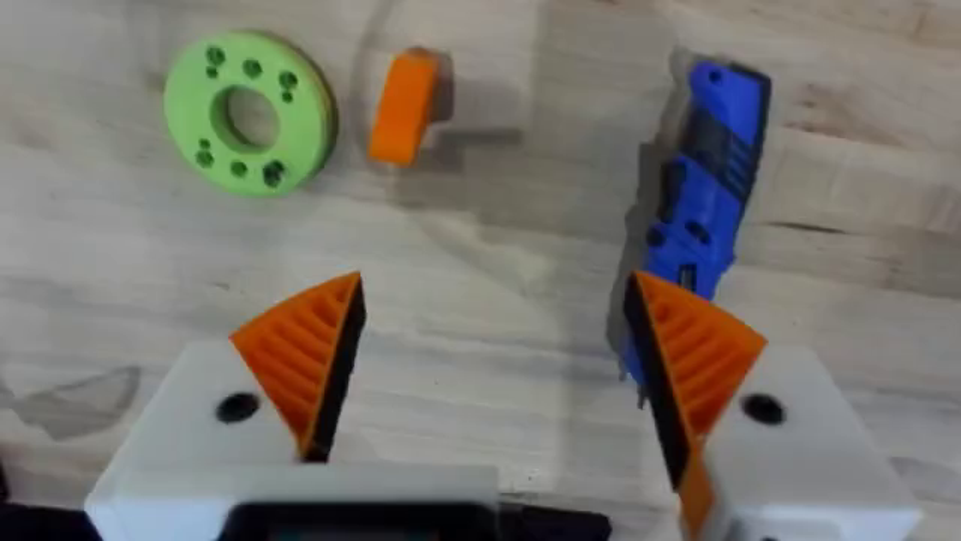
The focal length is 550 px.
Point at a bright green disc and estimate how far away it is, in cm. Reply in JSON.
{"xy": [234, 60], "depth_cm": 29.0}
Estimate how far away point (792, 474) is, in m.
0.09
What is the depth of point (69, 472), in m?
0.44
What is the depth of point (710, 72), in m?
0.29
